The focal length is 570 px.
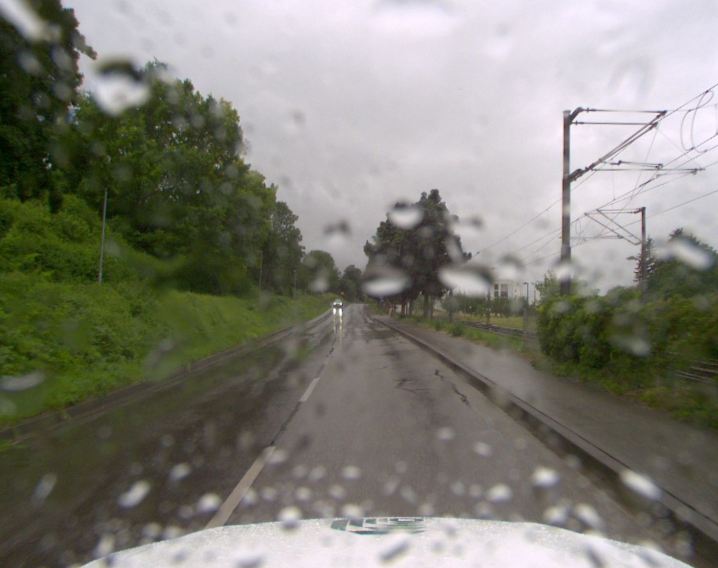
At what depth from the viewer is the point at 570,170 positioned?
15.9 metres

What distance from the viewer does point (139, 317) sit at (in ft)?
52.6

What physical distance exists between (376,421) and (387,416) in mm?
400

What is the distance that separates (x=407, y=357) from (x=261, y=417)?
29.9ft

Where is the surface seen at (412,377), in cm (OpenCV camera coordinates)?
(120, 202, 1232)

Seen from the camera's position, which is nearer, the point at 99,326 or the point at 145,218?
the point at 99,326

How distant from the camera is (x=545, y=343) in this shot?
12.4 metres

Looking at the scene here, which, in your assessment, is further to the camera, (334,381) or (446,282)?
(446,282)

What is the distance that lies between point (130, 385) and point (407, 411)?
212 inches

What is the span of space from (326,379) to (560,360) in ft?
16.1

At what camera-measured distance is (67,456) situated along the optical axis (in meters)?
8.31

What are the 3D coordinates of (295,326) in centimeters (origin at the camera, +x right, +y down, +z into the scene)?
(-467, 313, 4213)

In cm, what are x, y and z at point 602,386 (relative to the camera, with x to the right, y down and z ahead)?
(399, 166, 909)

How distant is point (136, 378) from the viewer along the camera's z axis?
1078 cm

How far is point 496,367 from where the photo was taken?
40.3 feet

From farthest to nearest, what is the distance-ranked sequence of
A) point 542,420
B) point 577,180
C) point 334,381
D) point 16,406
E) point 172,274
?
point 172,274 → point 577,180 → point 334,381 → point 16,406 → point 542,420

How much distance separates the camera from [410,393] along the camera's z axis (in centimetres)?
990

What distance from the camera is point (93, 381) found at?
908 cm

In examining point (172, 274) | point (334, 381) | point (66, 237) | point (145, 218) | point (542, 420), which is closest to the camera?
point (542, 420)

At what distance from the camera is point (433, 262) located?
42636 mm

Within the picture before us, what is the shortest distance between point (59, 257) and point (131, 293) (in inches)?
353

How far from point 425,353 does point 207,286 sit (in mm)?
31840
